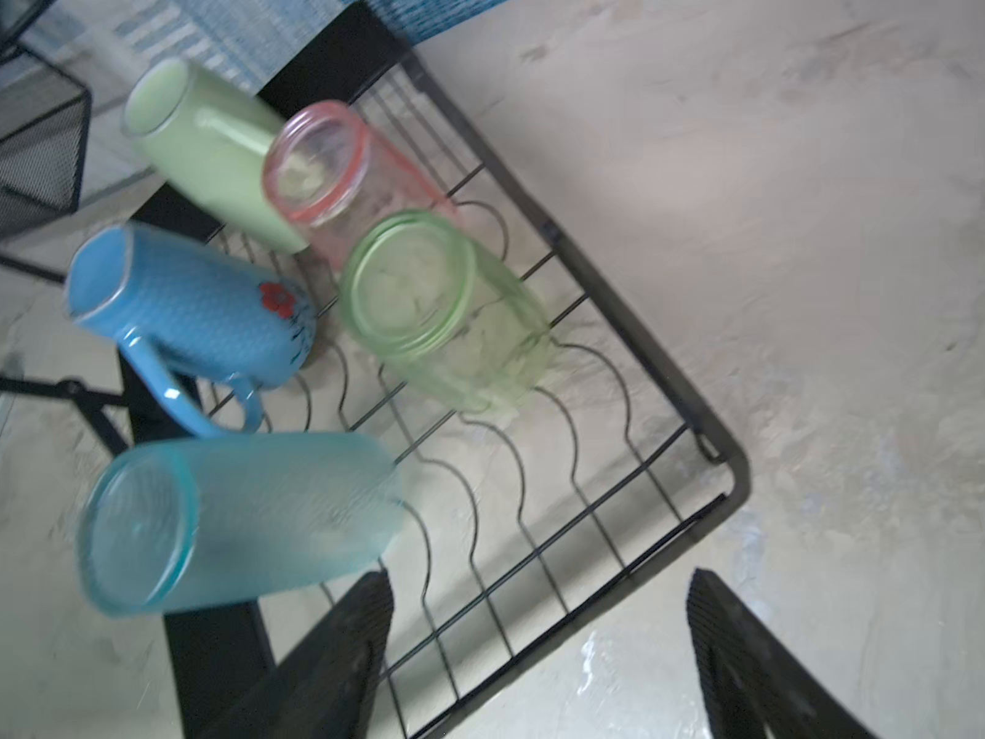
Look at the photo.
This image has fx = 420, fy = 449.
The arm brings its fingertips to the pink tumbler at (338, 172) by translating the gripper 10.6 cm to the left, 7.5 cm up and 17.2 cm forward.
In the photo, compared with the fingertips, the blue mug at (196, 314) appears higher.
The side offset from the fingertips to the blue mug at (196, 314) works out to 19.6 cm to the left.
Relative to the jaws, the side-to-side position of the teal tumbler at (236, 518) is 12.1 cm to the left.
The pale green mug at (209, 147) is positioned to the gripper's left.
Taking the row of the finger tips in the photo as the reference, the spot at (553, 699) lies below it.
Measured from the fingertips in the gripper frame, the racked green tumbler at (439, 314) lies 4.2 cm to the left, 2.8 cm up and 10.2 cm forward.
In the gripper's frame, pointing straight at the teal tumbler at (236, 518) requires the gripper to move down.
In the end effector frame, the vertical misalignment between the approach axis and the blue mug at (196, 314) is 0.7 cm up.
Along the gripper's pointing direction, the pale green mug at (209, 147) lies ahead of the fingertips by 22.3 cm.
